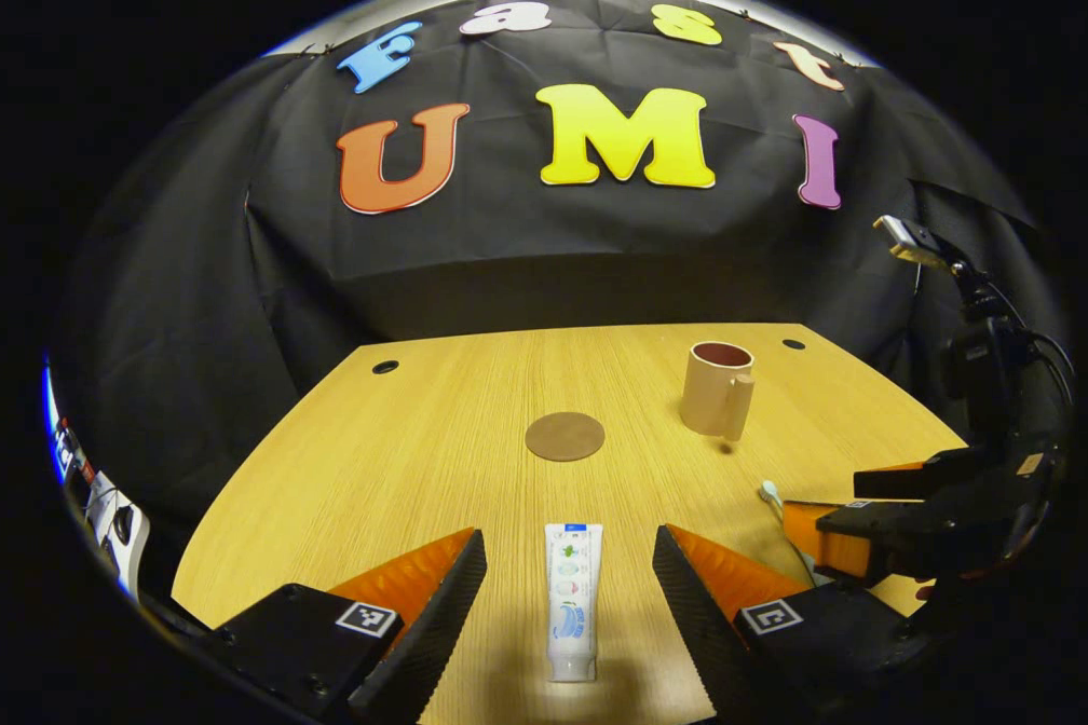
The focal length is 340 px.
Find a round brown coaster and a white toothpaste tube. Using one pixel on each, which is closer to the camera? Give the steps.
Round brown coaster: pixel (565, 435), depth ≈ 36.2 cm
White toothpaste tube: pixel (570, 537), depth ≈ 23.1 cm
Depths: 23.1 < 36.2
Closer to the camera: white toothpaste tube
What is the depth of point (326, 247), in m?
0.52
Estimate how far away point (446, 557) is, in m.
0.11
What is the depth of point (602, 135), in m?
0.48
